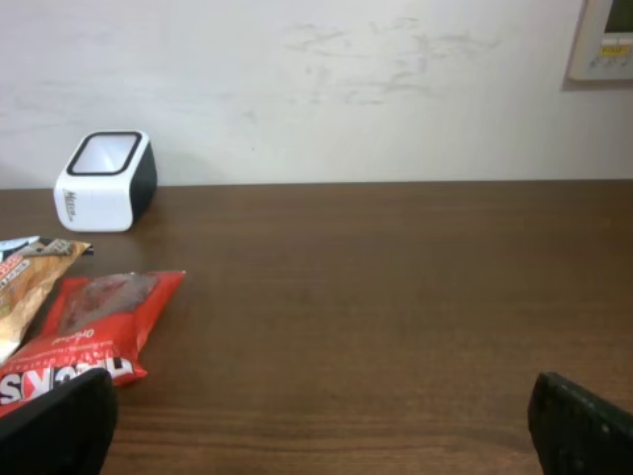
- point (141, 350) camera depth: 34.1 cm
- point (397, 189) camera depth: 60.5 cm
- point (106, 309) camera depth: 33.8 cm
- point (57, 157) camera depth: 61.2 cm
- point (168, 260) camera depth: 45.4 cm
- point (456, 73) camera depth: 55.7 cm
